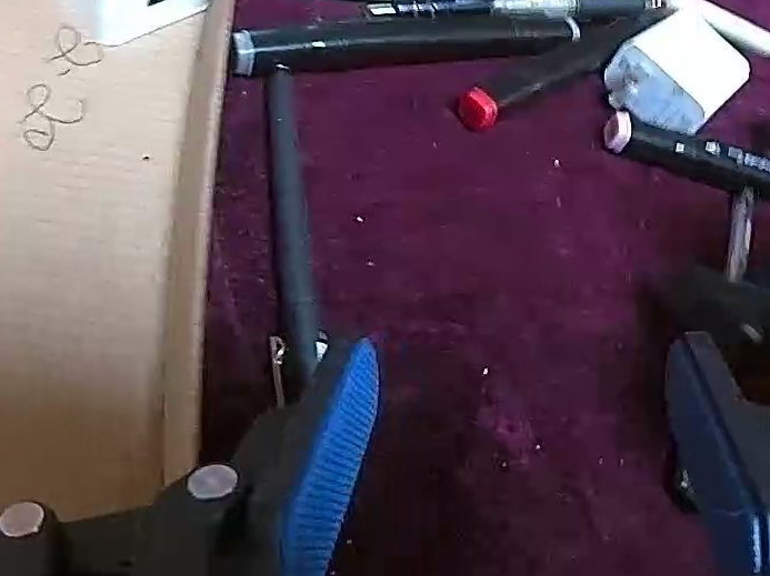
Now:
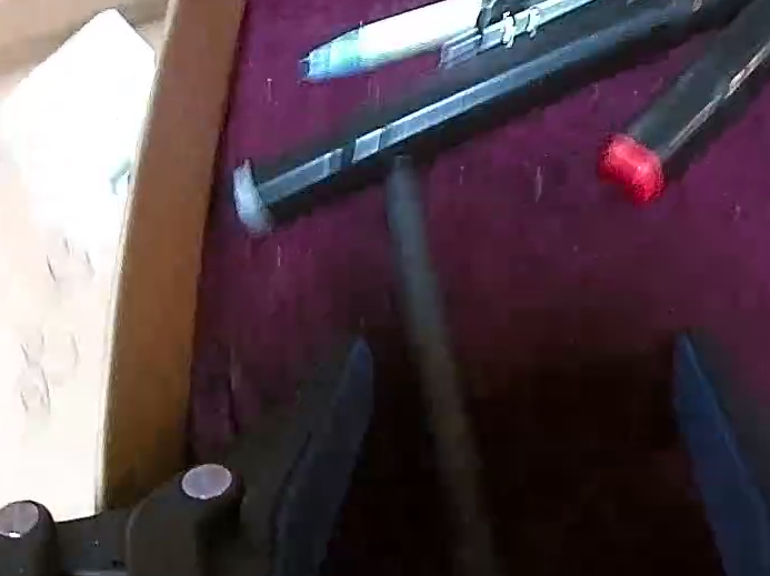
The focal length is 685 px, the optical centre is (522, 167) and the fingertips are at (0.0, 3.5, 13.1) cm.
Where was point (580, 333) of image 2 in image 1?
[426, 184]
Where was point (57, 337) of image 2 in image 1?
[62, 99]
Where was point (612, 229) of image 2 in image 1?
[454, 136]
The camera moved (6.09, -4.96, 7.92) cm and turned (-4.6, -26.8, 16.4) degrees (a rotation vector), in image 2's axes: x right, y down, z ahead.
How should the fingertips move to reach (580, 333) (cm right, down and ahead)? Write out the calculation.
Match in image 1: (426, 184)
Lens distortion: small
Without the rotation = (426, 184) rotated by (4.6, 26.8, -16.4) degrees = (752, 108)
Disparity in y = 108 − 333 = -225 px
Pixels from centre = 108 − 167 = -59 px
Depth = (focal length × move down − pixels from centre × move ahead) / disparity = (685 × (-4.96) − (-59) × 7.92) / (-225) = (-3397.6 − (-467.28)) / (-225) = -2930.32 / (-225) = 13.0 cm
Right of the camera = (x − centre x) × depth / focal length = (580 − 522) × 13.0 / 685 = 1.1 cm
Down from the camera = (y − centre y) × depth / focal length = (333 − 167) × 13.0 / 685 = 3.2 cm
Offset = (right, down, depth) − fingertips = (1.1, 3.2, 13.0) − (0.0, 3.5, 13.1) = (1.1, -0.3, -0.1) cm
Between the fingers? yes
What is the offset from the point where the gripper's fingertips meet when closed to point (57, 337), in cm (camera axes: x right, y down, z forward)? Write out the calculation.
Match in image 1: (62, 99)
Lens distortion: significant, but it mostly cancels in the depth
Without the rotation = (62, 99) rotated by (4.6, 26.8, -16.4) degrees = (425, 129)
Disparity in x = 425 − 57 = 368 px
Pixels from centre = 425 − 522 = -97 px
Depth = (focal length × move right − pixels from centre × move ahead) / disparity = (685 × 6.09 − (-97) × 7.92) / 368 = (4171.65 − (-768.24)) / 368 = 4939.89 / 368 = 13.4 cm
Right of the camera ≈ -11.3 cm
Down from the camera ≈ 4.1 cm
Offset = (right, down, depth) − fingertips = (-11.3, 4.1, 13.4) − (0.0, 3.5, 13.1) = (-11.3, 0.6, 0.3) cm
Between the fingers? no
